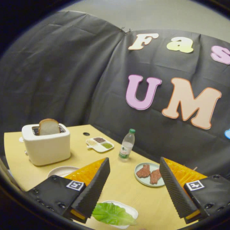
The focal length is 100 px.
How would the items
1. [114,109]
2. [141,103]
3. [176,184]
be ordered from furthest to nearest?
[114,109] > [141,103] > [176,184]

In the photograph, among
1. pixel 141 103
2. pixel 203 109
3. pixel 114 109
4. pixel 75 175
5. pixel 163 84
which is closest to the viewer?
pixel 75 175

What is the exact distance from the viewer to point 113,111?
949mm

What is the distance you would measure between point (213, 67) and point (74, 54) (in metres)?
1.148

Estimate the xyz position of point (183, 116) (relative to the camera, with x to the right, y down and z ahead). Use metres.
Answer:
(0.439, 0.010, 0.569)

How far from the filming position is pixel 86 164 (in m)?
0.468

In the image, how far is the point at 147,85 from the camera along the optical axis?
73.4cm

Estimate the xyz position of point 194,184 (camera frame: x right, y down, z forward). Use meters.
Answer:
(0.059, 0.065, 0.047)

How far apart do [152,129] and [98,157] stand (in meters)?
0.435

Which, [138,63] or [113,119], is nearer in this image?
[138,63]

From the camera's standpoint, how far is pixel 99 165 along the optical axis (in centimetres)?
11.5

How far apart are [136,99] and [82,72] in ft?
2.011

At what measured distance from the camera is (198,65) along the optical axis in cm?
47.4

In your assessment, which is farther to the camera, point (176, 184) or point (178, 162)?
point (178, 162)

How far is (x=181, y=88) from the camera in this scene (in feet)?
1.868

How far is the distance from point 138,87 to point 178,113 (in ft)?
1.230

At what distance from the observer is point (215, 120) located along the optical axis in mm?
426

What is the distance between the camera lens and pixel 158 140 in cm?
68.2

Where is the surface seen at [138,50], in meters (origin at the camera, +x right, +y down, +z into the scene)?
(0.173, -0.686, 0.772)

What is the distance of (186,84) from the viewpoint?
1.789 feet

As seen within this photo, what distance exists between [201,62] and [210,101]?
0.334m

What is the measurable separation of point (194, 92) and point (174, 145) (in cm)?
43.9

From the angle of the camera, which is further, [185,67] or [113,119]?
[113,119]
